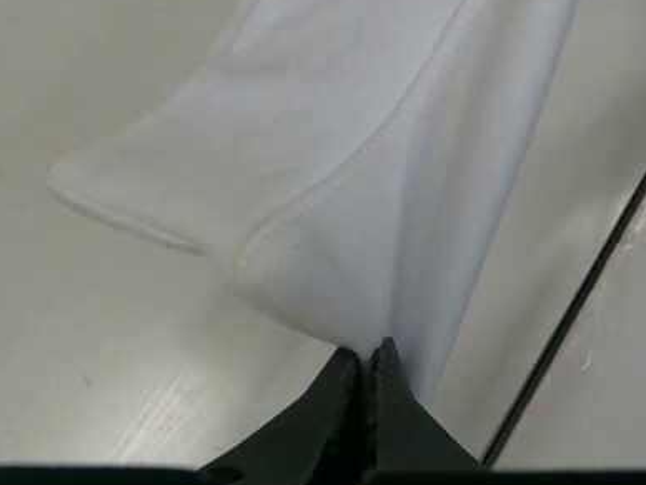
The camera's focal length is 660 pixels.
Out of the spot at pixel <94, 307> and the spot at pixel <433, 459>, the one further from the camera is the spot at pixel <94, 307>.
The estimated distance from the spot at pixel <355, 299> to the spot at pixel <433, 459> is 94mm.
The additional distance from the camera to the spot at pixel <556, 227>, beyond the spot at pixel <355, 299>, is 379mm.
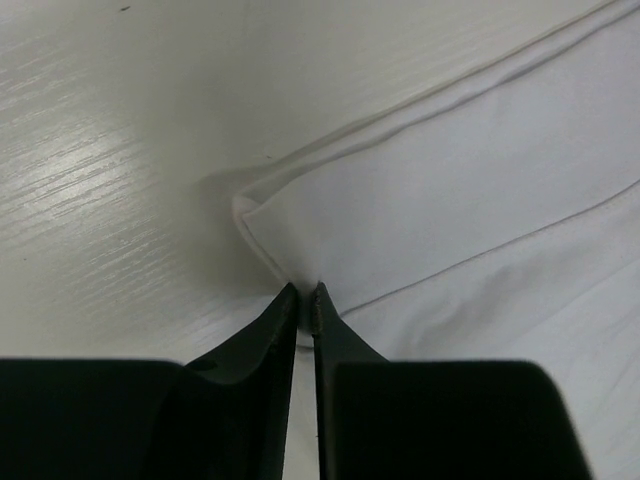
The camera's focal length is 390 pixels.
Out of the spot at pixel <180, 154> and the spot at pixel <489, 300>, the one further from the camera is the spot at pixel <489, 300>.
The estimated distance from the spot at pixel <399, 123> to the spot at pixel <265, 100> is 47mm.
The additional distance from the camera to the spot at pixel <576, 395>, beyond the spot at pixel <337, 38>, is 126mm.
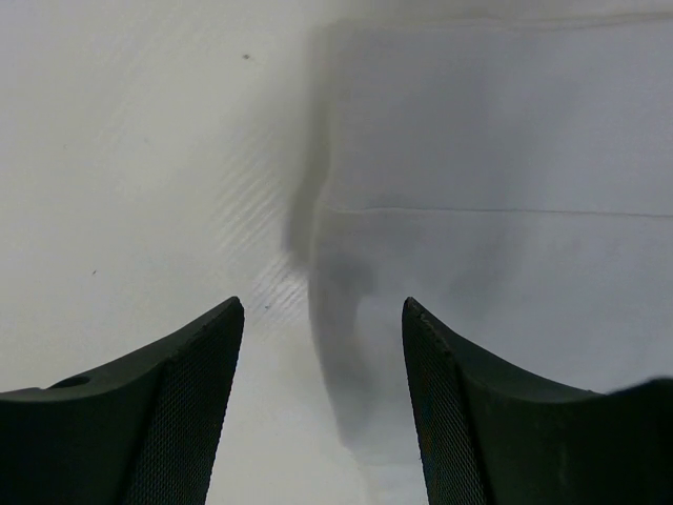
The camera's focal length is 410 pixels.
Out of the spot at pixel <134, 428> and the spot at pixel <505, 307>, the one further from the camera is the spot at pixel <505, 307>.
The estimated distance from the spot at pixel <223, 268> to the spot at pixel <78, 196> is 74mm.
The additional distance from the camera to the spot at pixel <168, 248>, beyond the spot at pixel <197, 47>, is 31mm.
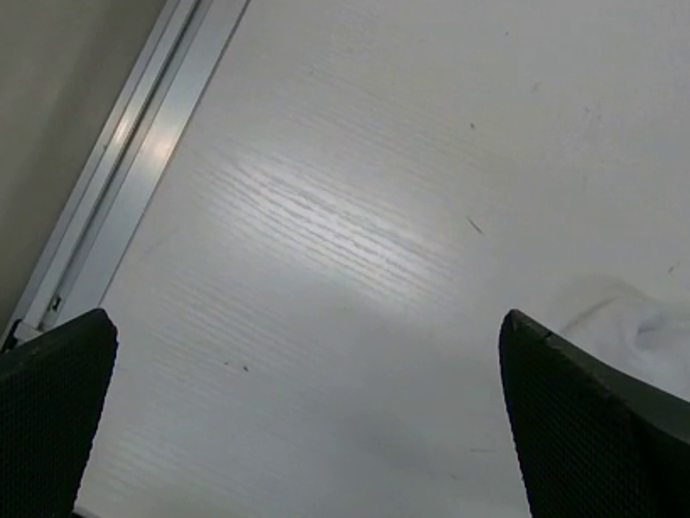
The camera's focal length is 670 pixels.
The estimated distance from the spot at pixel <336, 461> to the spot at pixel <434, 360> is 80mm.
